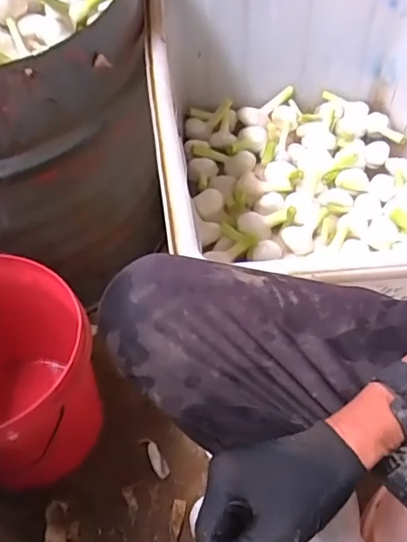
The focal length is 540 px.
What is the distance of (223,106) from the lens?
1138 mm

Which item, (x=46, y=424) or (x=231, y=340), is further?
(x=46, y=424)

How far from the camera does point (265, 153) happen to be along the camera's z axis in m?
1.078

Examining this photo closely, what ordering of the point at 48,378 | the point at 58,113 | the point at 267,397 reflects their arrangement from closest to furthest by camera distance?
the point at 267,397, the point at 58,113, the point at 48,378

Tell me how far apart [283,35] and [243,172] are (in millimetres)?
271

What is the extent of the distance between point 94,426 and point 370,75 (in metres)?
0.870

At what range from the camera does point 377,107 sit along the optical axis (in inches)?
44.76

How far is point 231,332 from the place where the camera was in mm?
421

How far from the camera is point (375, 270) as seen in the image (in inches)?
20.68

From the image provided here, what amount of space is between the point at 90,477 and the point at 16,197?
42.1cm

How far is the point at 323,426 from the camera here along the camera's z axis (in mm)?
331

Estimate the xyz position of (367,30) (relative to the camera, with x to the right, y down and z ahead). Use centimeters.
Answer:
(31.2, -44.4, 107.5)

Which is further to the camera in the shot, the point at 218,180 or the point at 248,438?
the point at 218,180

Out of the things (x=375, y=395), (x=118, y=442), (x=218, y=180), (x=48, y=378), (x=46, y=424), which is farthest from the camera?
(x=218, y=180)

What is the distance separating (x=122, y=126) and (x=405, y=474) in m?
0.636

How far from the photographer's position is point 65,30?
30.06 inches

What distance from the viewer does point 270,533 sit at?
0.986ft

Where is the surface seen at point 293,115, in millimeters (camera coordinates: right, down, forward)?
(183, -304, 1127)

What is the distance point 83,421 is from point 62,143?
0.407 meters

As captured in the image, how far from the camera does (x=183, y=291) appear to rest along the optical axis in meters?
0.431

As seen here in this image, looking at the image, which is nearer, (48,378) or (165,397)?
(165,397)

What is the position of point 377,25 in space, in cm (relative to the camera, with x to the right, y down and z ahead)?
(32.6, -44.8, 106.1)

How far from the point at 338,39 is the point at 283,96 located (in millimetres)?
142
